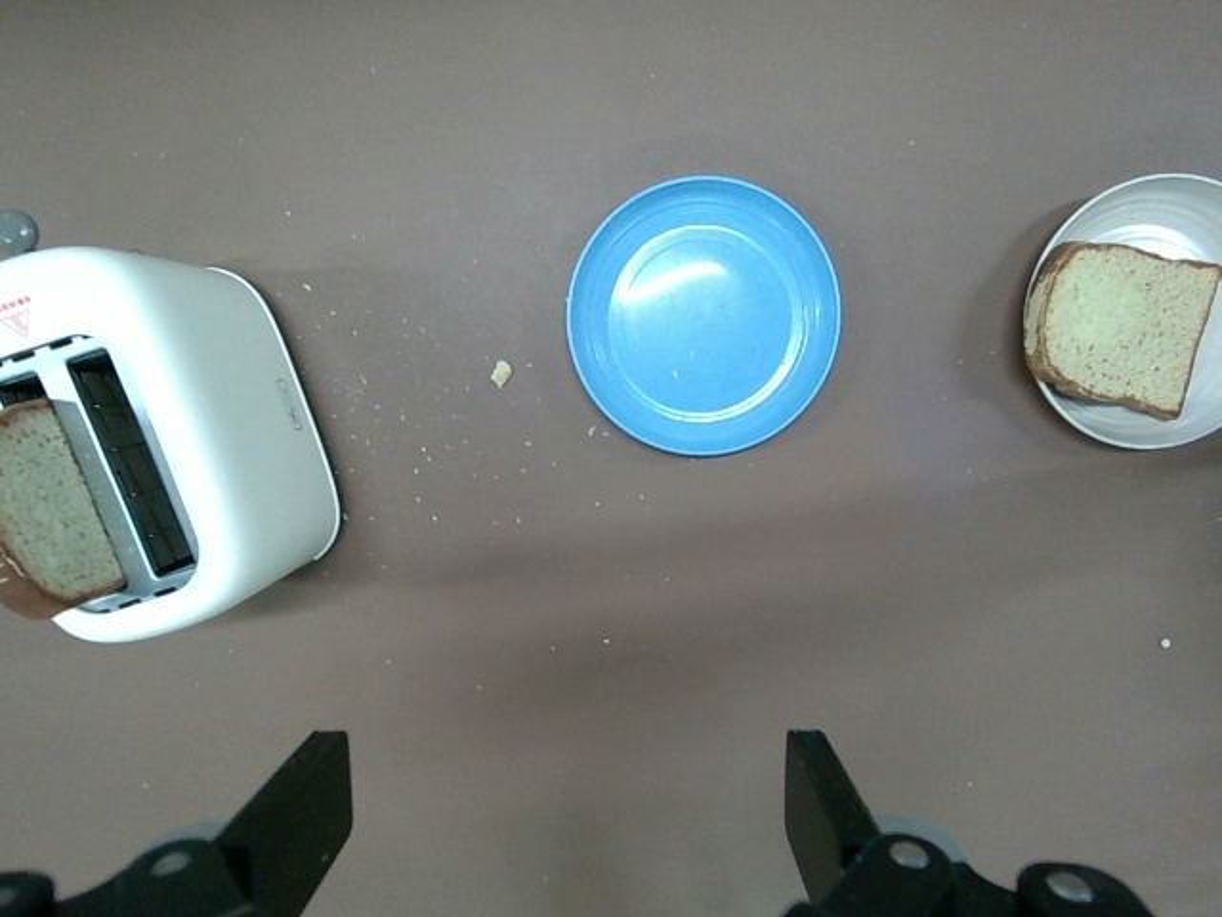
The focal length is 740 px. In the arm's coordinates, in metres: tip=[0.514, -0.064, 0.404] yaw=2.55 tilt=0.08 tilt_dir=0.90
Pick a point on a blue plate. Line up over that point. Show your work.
Blue plate: at (701, 295)
Going straight down, the gripper lands at: (606, 461)
Error right in the image: about 0.072 m
Error up in the image: about 0.123 m
Image right, in the arm's axes = (cos(yaw), sin(yaw)) = (cos(2.55), sin(2.55)) = (-0.830, 0.558)
Image up, in the arm's axes = (-sin(yaw), cos(yaw)) = (-0.558, -0.830)
Move = error right * image right + error up * image up = 0.072 * (-0.830, 0.558) + 0.123 * (-0.558, -0.830) = (-0.128, -0.062) m
New position = tip + move = (0.514, -0.064) + (-0.128, -0.062) = (0.386, -0.126) m
Length of the move = sqrt((-0.128)^2 + (-0.062)^2) = 0.142 m
Lined up before moving (within 0.02 m)? 0.142 >= 0.02, so no
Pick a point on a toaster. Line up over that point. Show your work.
Toaster: at (159, 362)
Going straight down, the gripper lands at: (606, 461)
Error right in the image: about -0.241 m
Error up in the image: about 0.083 m
Image right, in the arm's axes = (cos(yaw), sin(yaw)) = (cos(2.55), sin(2.55)) = (-0.830, 0.558)
Image up, in the arm's axes = (-sin(yaw), cos(yaw)) = (-0.558, -0.830)
Move = error right * image right + error up * image up = -0.241 * (-0.830, 0.558) + 0.083 * (-0.558, -0.830) = (0.154, -0.203) m
New position = tip + move = (0.514, -0.064) + (0.154, -0.203) = (0.668, -0.267) m
Length of the move = sqrt(0.154^2 + (-0.203)^2) = 0.255 m
Lined up before moving (within 0.02 m)? 0.255 >= 0.02, so no
